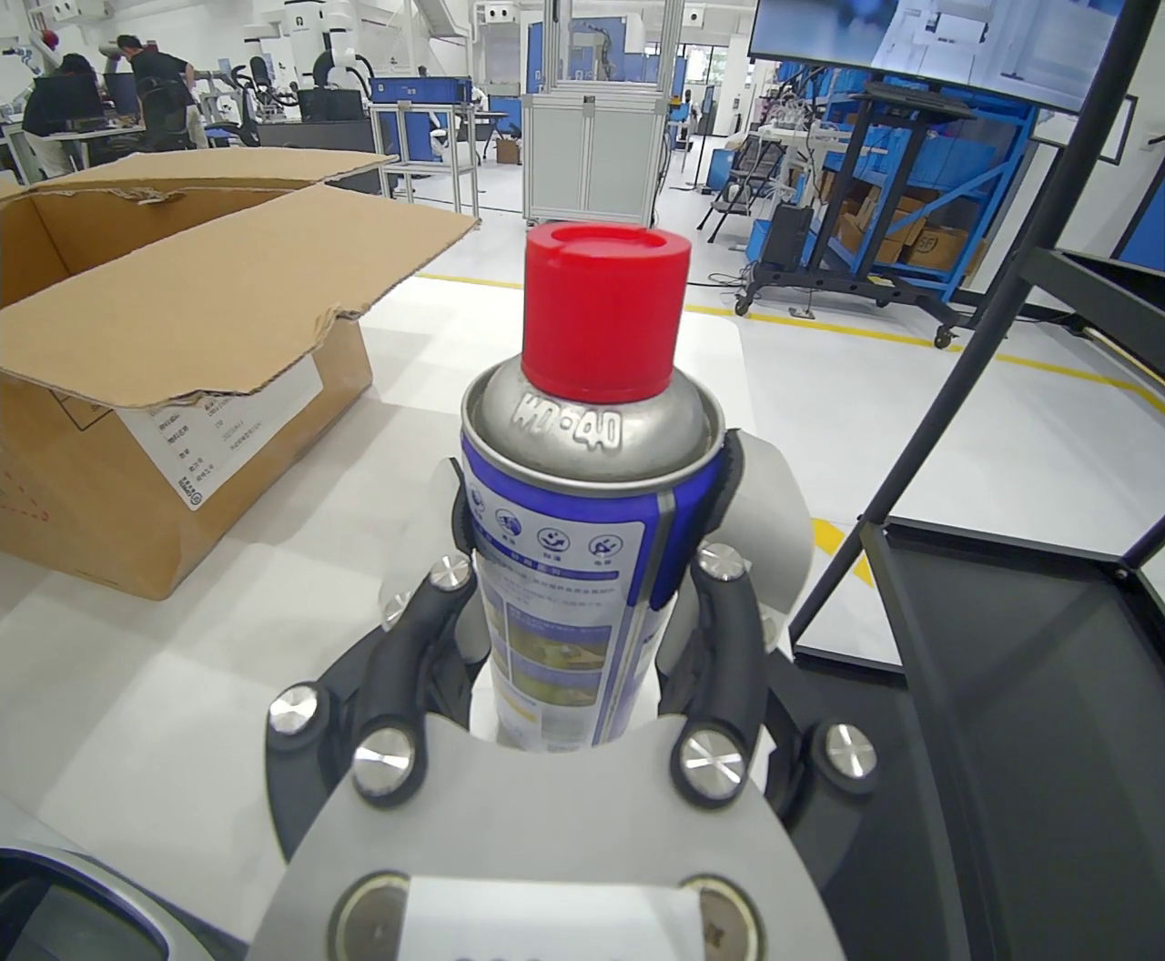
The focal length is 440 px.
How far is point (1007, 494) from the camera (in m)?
1.262
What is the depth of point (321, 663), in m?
0.210
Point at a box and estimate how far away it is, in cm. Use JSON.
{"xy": [179, 338], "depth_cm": 13.8}
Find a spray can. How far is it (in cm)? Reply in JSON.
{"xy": [592, 451], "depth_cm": 8.2}
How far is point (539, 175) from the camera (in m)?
2.901
